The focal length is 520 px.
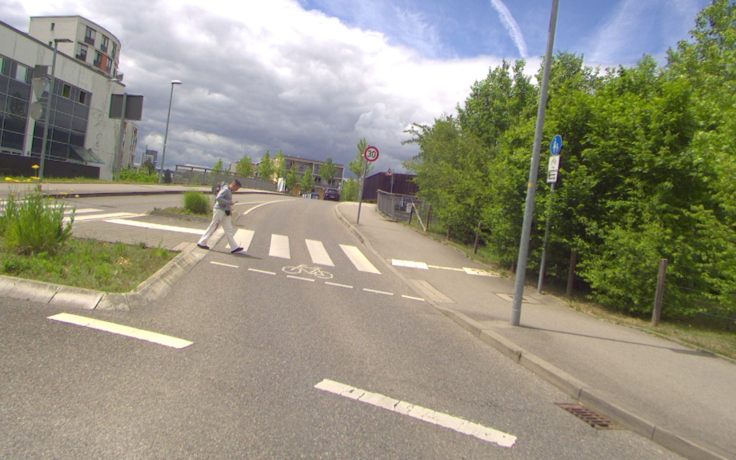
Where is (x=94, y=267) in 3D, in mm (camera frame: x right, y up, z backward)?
(-3748, -488, -6986)

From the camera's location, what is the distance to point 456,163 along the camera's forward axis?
20576 mm

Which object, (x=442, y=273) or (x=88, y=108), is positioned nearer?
(x=442, y=273)

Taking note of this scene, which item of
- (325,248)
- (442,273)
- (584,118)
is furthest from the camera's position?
(325,248)

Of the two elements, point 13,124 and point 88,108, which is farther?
point 88,108

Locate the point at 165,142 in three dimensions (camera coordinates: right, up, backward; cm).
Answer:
(-1214, 504, -3056)

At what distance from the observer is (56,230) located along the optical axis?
740cm

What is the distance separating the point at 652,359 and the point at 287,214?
1761 cm

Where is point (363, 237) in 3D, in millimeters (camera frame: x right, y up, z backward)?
(-165, -234, -16586)

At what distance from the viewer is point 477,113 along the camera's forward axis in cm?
2609

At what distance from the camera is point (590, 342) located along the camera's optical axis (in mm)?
7099

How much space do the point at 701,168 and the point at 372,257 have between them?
7.28m

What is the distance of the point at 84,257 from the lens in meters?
7.54

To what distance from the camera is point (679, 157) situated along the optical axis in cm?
1013

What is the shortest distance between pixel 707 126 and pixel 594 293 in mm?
3863

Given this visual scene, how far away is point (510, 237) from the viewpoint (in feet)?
41.6

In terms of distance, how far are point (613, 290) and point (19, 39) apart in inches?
1608

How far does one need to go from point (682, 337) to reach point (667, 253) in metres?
2.16

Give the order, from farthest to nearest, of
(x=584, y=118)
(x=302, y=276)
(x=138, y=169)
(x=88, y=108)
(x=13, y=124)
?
(x=138, y=169) > (x=88, y=108) > (x=13, y=124) > (x=584, y=118) > (x=302, y=276)

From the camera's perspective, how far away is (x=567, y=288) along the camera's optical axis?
12200 mm

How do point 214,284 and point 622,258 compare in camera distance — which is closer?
point 214,284

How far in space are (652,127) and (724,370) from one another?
5124 millimetres

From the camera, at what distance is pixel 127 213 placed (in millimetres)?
15627
